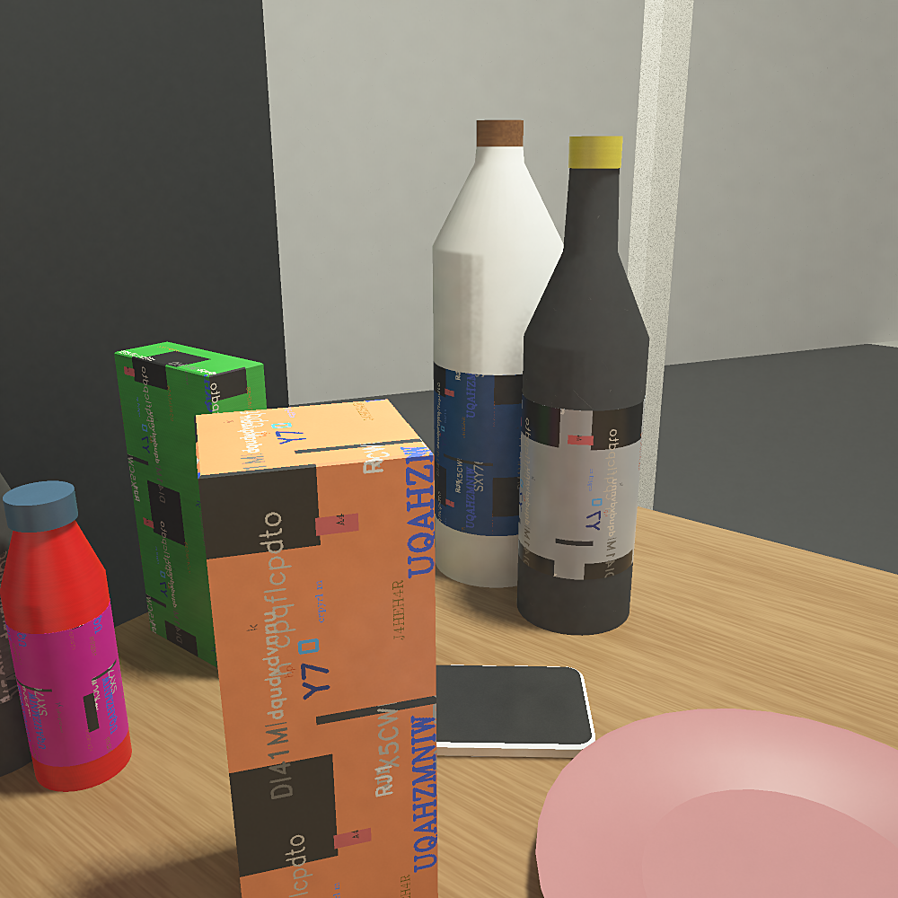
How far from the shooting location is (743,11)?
362.5 cm

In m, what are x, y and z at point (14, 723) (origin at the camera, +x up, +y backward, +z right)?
(-0.136, -0.437, -0.216)

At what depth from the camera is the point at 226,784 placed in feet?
1.419

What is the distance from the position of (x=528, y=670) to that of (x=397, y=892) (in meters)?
0.187

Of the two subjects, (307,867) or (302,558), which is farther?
(307,867)

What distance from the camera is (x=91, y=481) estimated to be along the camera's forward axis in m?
0.847

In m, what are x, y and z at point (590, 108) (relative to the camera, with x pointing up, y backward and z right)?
(1.364, -3.513, 0.566)

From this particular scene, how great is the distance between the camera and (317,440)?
0.979 feet

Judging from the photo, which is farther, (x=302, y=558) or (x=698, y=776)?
(x=698, y=776)

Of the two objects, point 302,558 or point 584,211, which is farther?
point 584,211

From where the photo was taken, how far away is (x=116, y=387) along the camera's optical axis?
84.8 cm

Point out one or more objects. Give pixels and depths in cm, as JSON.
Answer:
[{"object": "box", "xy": [325, 646], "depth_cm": 29.8}]

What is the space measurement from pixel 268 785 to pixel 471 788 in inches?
5.88

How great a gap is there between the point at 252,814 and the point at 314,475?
129 mm

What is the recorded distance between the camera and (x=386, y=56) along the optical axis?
3.168 metres

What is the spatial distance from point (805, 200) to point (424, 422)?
2.173 metres

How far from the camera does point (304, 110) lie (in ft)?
10.252

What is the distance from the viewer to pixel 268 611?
0.288 meters
